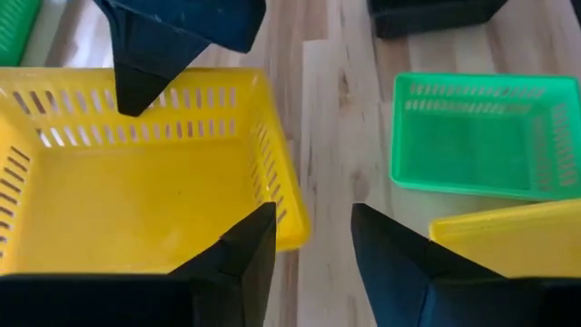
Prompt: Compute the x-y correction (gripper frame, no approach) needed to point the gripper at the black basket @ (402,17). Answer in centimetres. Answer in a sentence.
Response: The alignment correction needed for the black basket @ (402,17) in the gripper's own frame is 11.7 centimetres to the right and 10.2 centimetres up.

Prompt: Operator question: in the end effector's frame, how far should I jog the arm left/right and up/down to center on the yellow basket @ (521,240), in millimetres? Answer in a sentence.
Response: To center the yellow basket @ (521,240) on the tool axis, the gripper moves 201 millimetres to the right and 101 millimetres down.

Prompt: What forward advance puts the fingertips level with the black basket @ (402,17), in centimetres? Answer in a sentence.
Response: Counting only the direction the gripper points, the black basket @ (402,17) is ahead of the jaw tips by 28.2 centimetres.

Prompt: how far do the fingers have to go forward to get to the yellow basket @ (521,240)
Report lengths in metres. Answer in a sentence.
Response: Projected onto the approach axis, the distance from the fingertips to the yellow basket @ (521,240) comes to 0.133 metres.

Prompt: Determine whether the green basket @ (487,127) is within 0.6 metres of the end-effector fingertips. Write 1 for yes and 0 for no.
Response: 1

